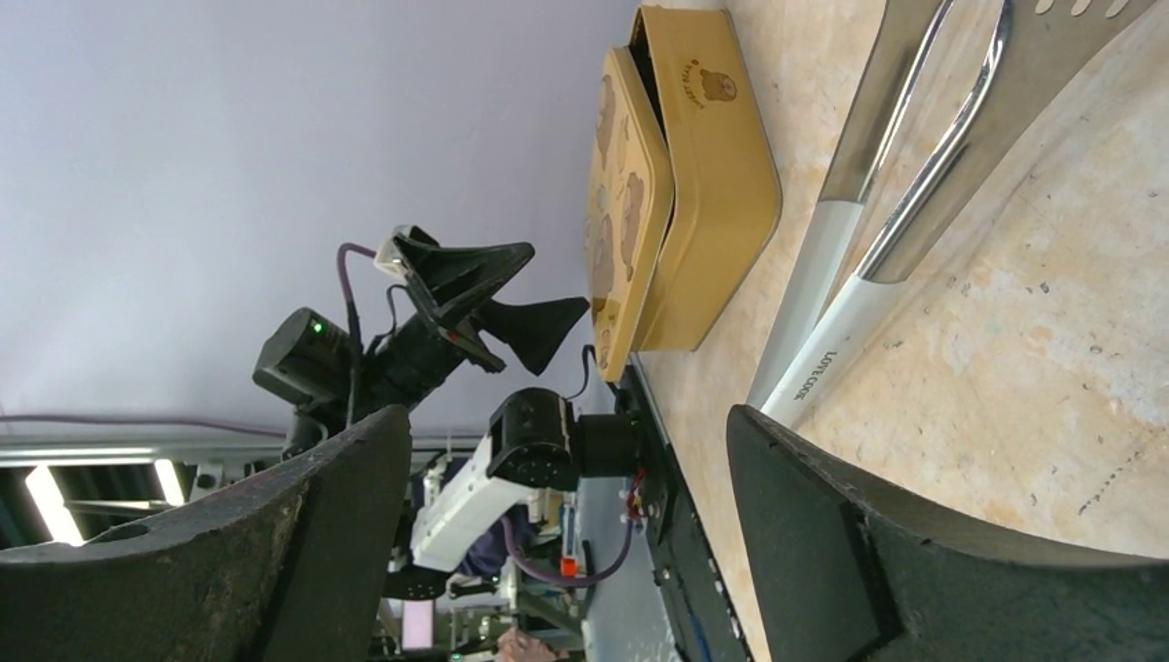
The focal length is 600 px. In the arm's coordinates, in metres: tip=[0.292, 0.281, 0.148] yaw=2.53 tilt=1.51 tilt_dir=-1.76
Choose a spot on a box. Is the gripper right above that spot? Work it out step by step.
Box: at (684, 200)
Spot straight below the gripper: (1032, 427)
Gap right in the picture: about -0.119 m
Gap up in the picture: about 0.130 m
Picture right, in the arm's axes = (cos(yaw), sin(yaw)) = (cos(2.53), sin(2.53)) = (-0.819, 0.574)
Picture up, in the arm's axes = (-sin(yaw), cos(yaw)) = (-0.574, -0.819)
Move = gap right * picture right + gap up * picture up = -0.119 * (-0.819, 0.574) + 0.130 * (-0.574, -0.819) = (0.023, -0.175) m
Goal = tip + move = (0.292, 0.281) + (0.023, -0.175) = (0.315, 0.106) m
Distance to move = sqrt(0.023^2 + (-0.175)^2) = 0.177 m
Lined up (within 0.02 m)? 0.177 >= 0.02, so no
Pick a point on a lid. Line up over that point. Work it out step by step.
Lid: at (630, 182)
Spot straight below the gripper: (1032, 427)
Gap right in the picture: about -0.171 m
Gap up in the picture: about 0.169 m
Picture right, in the arm's axes = (cos(yaw), sin(yaw)) = (cos(2.53), sin(2.53)) = (-0.819, 0.574)
Picture up, in the arm's axes = (-sin(yaw), cos(yaw)) = (-0.574, -0.819)
Move = gap right * picture right + gap up * picture up = -0.171 * (-0.819, 0.574) + 0.169 * (-0.574, -0.819) = (0.043, -0.237) m
Goal = tip + move = (0.292, 0.281) + (0.043, -0.237) = (0.335, 0.044) m
Distance to move = sqrt(0.043^2 + (-0.237)^2) = 0.241 m
Lined up already (within 0.02 m)? 0.241 >= 0.02, so no
